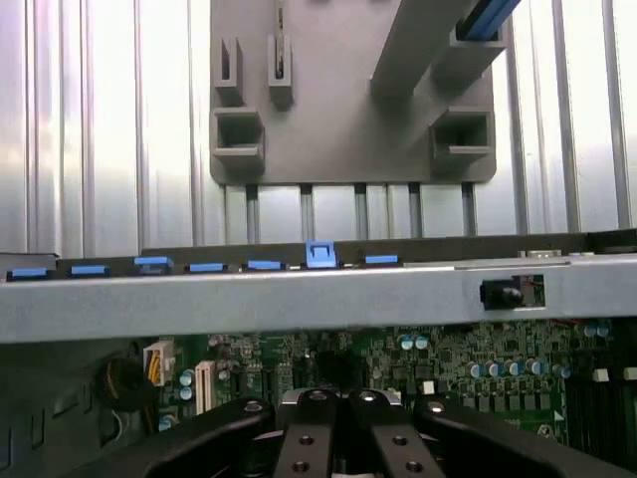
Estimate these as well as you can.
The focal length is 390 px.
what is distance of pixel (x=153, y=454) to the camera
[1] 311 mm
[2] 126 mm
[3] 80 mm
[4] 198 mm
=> 3
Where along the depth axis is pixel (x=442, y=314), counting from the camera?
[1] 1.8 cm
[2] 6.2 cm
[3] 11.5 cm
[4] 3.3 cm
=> 3
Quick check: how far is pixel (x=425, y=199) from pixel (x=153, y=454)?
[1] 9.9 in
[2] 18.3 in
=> 1
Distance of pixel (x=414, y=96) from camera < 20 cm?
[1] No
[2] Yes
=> 1
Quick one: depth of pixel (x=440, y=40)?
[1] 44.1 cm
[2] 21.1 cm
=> 2
